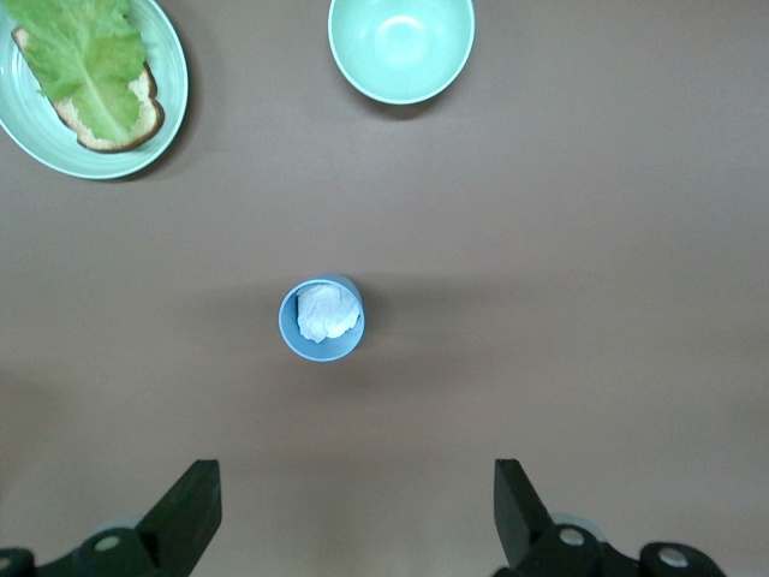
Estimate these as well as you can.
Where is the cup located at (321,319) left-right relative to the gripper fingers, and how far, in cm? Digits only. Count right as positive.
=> -6.0
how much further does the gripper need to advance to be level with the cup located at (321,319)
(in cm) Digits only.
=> 32.1
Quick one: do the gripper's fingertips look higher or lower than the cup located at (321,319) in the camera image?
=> lower
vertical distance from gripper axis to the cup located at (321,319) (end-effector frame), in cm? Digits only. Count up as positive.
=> +0.8
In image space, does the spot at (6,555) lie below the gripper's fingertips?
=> yes
